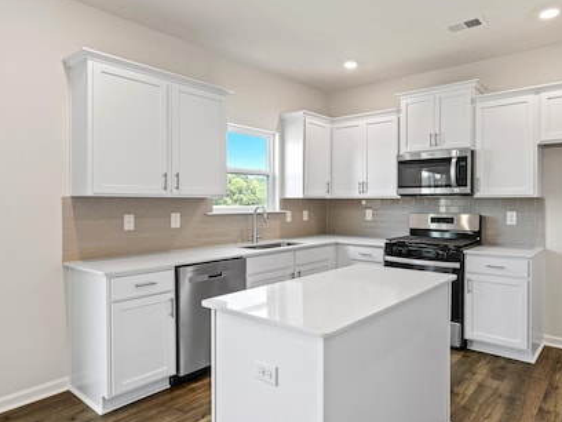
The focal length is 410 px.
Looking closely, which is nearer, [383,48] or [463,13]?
[463,13]

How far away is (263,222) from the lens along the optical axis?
4.50m

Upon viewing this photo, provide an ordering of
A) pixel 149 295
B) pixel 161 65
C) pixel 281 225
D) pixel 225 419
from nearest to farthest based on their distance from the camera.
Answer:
1. pixel 225 419
2. pixel 149 295
3. pixel 161 65
4. pixel 281 225

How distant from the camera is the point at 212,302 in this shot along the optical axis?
1846mm

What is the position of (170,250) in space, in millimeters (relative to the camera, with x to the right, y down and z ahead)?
(-932, 333, 3681)

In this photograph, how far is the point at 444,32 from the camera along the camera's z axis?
3325 mm

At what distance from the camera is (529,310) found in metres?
3.18

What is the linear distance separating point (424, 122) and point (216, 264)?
7.94 ft

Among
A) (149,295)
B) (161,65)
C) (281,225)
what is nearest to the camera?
(149,295)

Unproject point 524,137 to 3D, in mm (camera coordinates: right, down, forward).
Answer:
(2126, -644, 3399)

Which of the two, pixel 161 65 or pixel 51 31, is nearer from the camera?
pixel 51 31

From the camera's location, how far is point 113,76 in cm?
298

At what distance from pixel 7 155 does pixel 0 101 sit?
335 mm

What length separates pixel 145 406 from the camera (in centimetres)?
283

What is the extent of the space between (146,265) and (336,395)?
5.97ft

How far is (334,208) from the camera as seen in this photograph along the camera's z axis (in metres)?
5.30

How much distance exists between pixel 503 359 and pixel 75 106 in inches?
151

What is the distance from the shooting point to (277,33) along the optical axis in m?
3.51

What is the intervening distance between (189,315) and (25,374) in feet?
3.46

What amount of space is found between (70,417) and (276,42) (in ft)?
10.4

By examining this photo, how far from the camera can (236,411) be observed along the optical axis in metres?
1.77

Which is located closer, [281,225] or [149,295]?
[149,295]

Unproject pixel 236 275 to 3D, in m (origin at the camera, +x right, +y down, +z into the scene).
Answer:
(-0.35, 0.51, 3.41)
